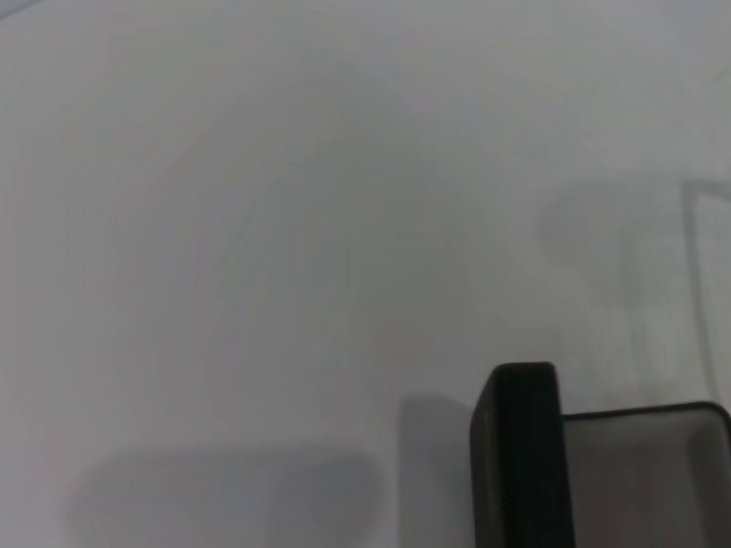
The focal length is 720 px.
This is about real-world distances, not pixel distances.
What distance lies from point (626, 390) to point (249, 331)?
0.475 ft

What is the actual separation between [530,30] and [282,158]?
13.4 cm

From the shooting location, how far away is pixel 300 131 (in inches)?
12.92

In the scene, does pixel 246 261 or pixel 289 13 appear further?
pixel 289 13

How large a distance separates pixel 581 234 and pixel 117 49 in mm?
240

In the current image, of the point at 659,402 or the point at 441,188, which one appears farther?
the point at 441,188

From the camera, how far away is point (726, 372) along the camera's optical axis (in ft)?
0.878

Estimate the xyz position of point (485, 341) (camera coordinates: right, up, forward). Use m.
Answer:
(0.046, -0.026, 0.278)

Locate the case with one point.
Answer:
(522,455)

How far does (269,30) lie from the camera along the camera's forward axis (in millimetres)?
357

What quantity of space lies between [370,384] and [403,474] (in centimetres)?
3.5

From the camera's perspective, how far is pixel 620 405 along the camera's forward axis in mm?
265

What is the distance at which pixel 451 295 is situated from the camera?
11.33 inches

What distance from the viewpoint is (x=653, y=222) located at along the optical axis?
0.970 feet

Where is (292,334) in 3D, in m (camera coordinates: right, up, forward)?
(-0.029, -0.024, 0.286)

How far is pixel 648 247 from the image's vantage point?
0.291 metres

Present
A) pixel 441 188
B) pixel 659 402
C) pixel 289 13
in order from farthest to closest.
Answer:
pixel 289 13, pixel 441 188, pixel 659 402

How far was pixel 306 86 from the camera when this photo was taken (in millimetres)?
339
